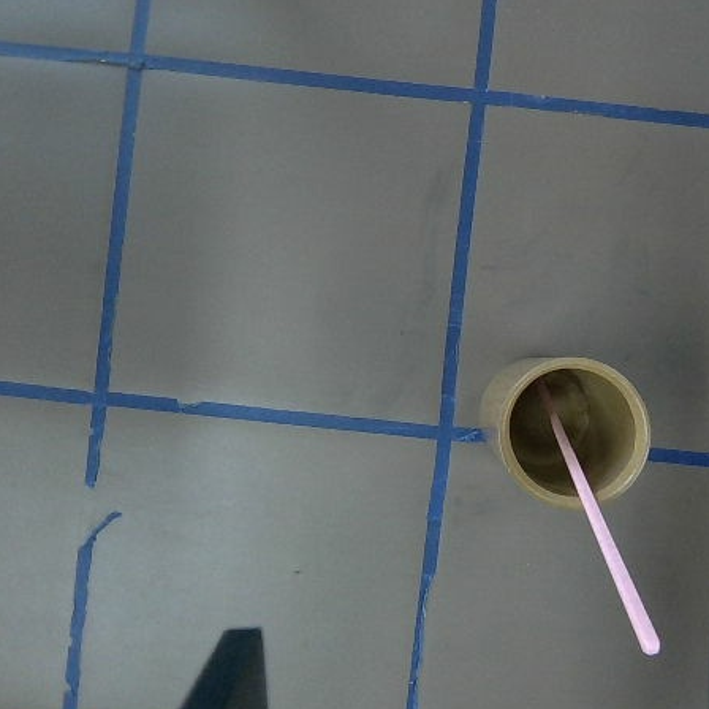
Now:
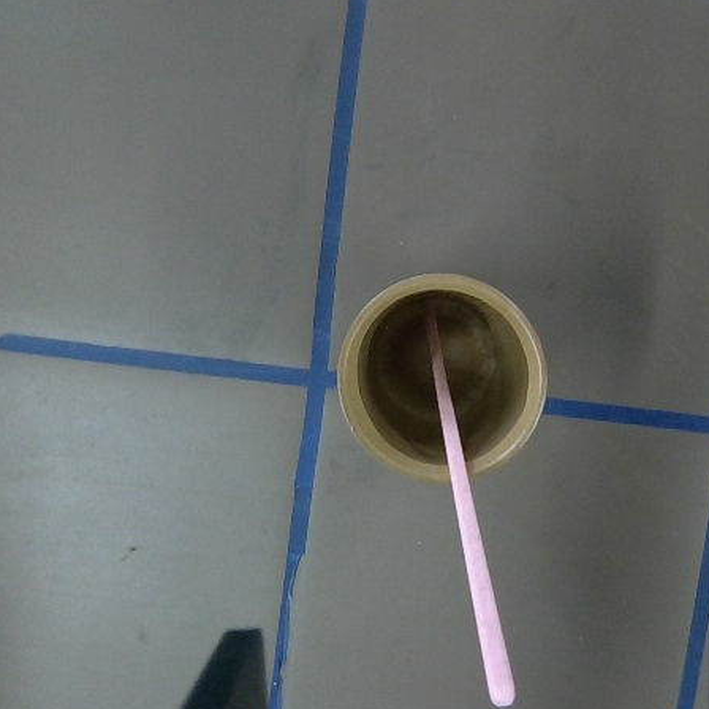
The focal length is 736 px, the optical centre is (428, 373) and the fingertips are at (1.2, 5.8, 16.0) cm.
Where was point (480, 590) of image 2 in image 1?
[623, 579]
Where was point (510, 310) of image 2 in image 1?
[618, 379]
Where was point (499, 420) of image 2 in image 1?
[606, 462]
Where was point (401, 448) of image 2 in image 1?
[539, 484]
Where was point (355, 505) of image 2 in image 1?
[475, 534]
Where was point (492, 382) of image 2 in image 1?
[588, 433]
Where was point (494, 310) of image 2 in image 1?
[604, 379]
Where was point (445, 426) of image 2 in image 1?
[571, 467]
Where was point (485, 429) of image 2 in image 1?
[593, 470]
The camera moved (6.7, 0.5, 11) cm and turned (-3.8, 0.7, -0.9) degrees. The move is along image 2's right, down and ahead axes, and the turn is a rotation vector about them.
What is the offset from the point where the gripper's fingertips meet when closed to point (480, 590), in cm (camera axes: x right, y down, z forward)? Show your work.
Same point in image 1: (623, 579)
Lens distortion: small
Corrected for the turn = (623, 579) rotated by (3.8, -0.7, 0.9) degrees = (608, 530)
Shift in x = 608 - 480 = 128 px
Pixels from centre = 608 - 428 = 180 px
Depth = (focal length * move right - pixels from centre * move ahead) / shift = (736 * 6.7 - 180 * 11) / 128 = (4931.2 - 1980) / 128 = 2951.2 / 128 = 23.1 cm
Right of the camera = (x - centre x) * depth / focal length = (480 - 428) * 23.1 / 736 = 1.6 cm
Down from the camera = (y - centre y) * depth / focal length = (590 - 373) * 23.1 / 736 = 6.8 cm
Offset = (right, down, depth) - fingertips = (1.6, 6.8, 23.1) - (1.2, 5.8, 16.0) = (0.4, 1.0, 7.1) cm
Would the fingertips close on that exact spot? no
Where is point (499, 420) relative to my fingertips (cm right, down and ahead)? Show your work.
Same point in image 1: (606, 462)
Lens distortion: small
Corrected for the turn = (606, 462) rotated by (3.8, -0.7, 0.9) degrees = (594, 415)
Shift in x = 594 - 499 = 95 px
Pixels from centre = 594 - 428 = 166 px
Depth = (focal length * move right - pixels from centre * move ahead) / shift = (736 * 6.7 - 166 * 11) / 95 = (4931.2 - 1826) / 95 = 3105.2 / 95 = 32.7 cm
Right of the camera = (x - centre x) * depth / focal length = (499 - 428) * 32.7 / 736 = 3.2 cm
Down from the camera = (y - centre y) * depth / focal length = (420 - 373) * 32.7 / 736 = 2.1 cm
Offset = (right, down, depth) - fingertips = (3.2, 2.1, 32.7) - (1.2, 5.8, 16.0) = (2.0, -3.7, 16.7) cm
Would the fingertips close on that exact spot? no
